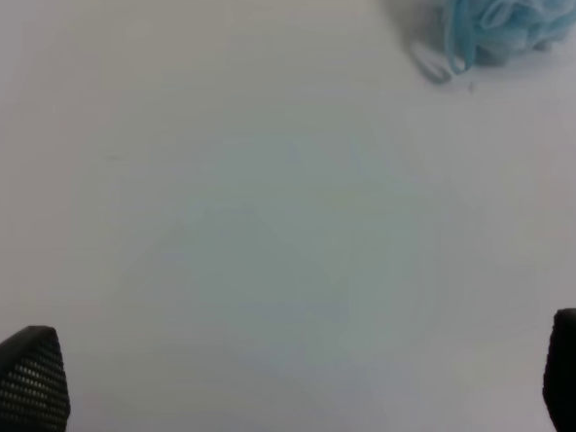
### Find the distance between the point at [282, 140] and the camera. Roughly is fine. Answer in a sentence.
It's 0.47 m away.

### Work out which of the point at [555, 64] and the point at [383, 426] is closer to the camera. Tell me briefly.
The point at [383, 426], by the look of it.

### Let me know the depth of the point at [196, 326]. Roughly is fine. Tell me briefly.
About 0.38 m from the camera.

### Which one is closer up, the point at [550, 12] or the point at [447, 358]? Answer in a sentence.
The point at [447, 358] is the nearer one.

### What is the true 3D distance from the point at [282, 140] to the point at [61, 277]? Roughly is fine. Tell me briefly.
About 0.19 m, straight-line.

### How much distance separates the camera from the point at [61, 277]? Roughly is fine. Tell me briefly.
About 0.40 m from the camera.

